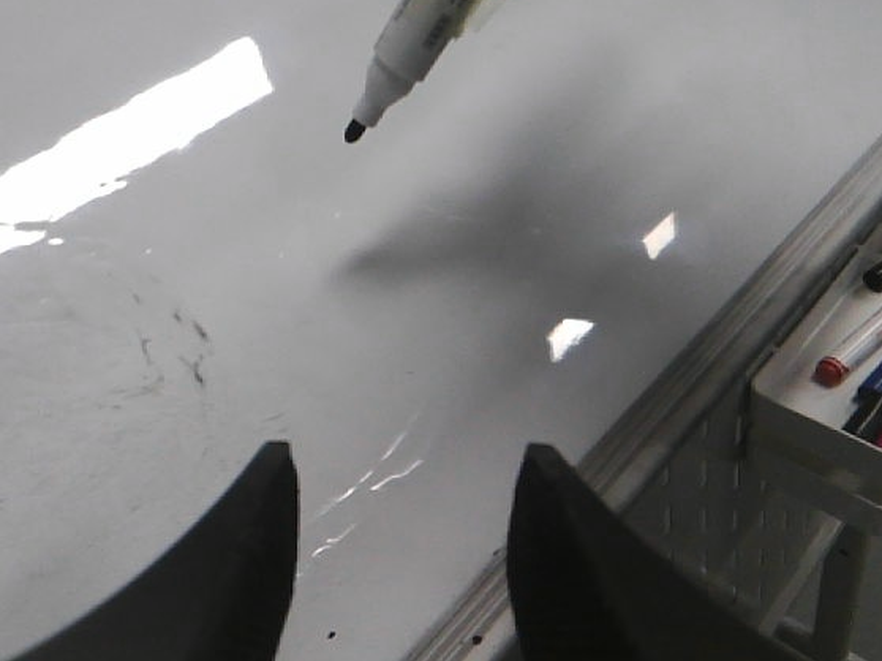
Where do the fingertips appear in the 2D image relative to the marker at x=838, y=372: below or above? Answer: Below.
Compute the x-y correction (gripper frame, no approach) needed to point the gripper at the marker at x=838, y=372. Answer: 25.9 centimeters to the right and 14.3 centimeters down.
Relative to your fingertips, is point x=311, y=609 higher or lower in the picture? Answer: Lower.
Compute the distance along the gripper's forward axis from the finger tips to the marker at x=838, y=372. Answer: Approximately 31.3 centimeters.
